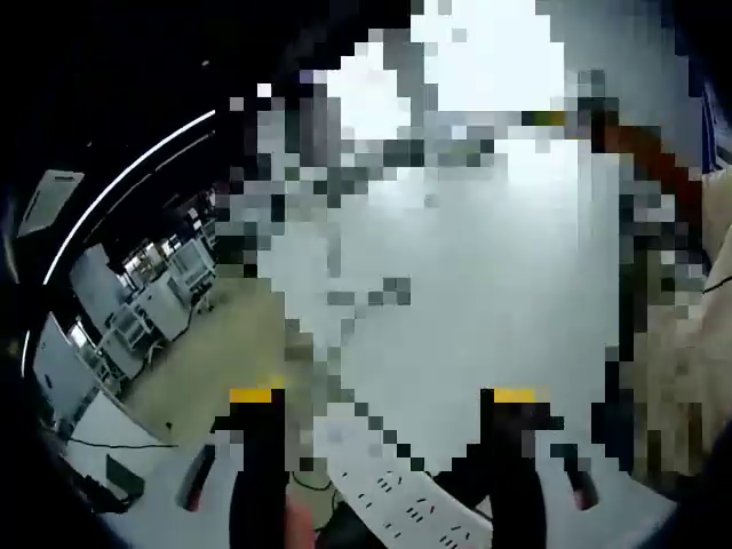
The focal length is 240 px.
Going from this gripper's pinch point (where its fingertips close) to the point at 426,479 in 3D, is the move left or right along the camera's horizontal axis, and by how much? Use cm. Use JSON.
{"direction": "right", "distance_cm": 4.2}

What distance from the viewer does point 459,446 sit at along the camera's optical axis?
0.176 metres

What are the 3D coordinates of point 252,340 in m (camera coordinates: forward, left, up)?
(1.674, 1.040, -0.524)

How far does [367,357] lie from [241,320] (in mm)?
2202

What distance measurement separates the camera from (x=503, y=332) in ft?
0.872

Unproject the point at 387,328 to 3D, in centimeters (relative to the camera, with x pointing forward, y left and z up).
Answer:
(34.3, -0.7, -7.8)

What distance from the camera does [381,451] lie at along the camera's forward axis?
0.609 feet

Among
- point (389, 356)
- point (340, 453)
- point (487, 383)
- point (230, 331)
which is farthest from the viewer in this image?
point (230, 331)

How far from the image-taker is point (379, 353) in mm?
309

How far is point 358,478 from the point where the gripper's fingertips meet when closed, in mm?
150

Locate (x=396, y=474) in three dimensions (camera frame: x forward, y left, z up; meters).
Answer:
(0.161, -0.013, -0.179)

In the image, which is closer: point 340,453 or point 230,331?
point 340,453

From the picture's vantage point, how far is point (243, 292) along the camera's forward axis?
2.586 meters

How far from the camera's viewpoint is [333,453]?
0.196 m

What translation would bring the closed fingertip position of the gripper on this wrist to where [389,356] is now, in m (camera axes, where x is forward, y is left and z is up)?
(0.176, -0.012, -0.055)

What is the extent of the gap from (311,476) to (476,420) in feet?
0.585

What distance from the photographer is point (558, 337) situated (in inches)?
8.81

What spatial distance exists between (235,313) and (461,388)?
2582 millimetres

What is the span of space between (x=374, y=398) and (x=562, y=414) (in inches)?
8.22

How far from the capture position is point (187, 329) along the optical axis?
2384 mm

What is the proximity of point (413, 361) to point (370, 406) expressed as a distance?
0.077m

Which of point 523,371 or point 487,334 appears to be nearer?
point 523,371

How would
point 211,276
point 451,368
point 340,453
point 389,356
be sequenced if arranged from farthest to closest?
point 211,276 → point 389,356 → point 451,368 → point 340,453

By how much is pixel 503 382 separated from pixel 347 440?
17.6cm

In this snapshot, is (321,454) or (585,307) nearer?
(321,454)

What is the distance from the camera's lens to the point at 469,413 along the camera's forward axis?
201 mm
